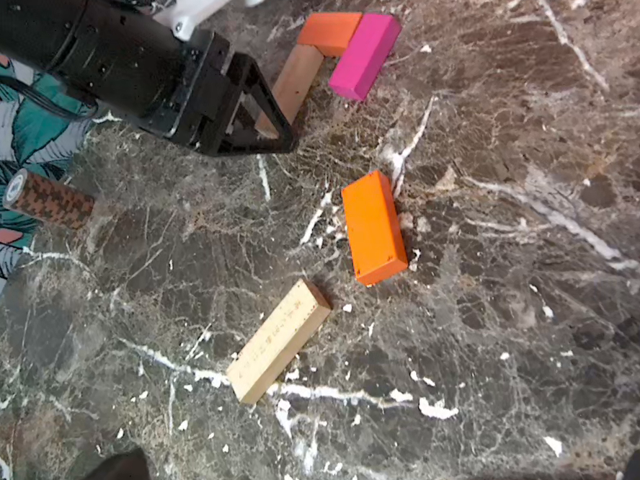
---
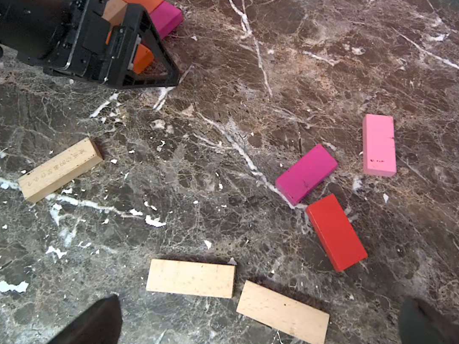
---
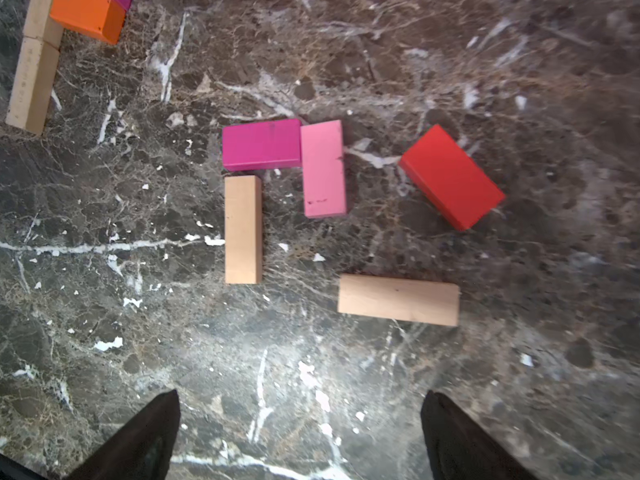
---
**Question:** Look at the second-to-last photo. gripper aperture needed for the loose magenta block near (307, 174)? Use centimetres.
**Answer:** approx. 3.0 cm

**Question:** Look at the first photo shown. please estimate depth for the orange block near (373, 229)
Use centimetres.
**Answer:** approx. 29.0 cm

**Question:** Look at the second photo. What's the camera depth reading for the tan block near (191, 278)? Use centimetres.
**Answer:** approx. 25.0 cm

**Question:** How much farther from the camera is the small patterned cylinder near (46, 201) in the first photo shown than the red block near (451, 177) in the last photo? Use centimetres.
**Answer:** 30.5 cm

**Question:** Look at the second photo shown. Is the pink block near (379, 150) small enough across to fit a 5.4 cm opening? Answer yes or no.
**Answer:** yes

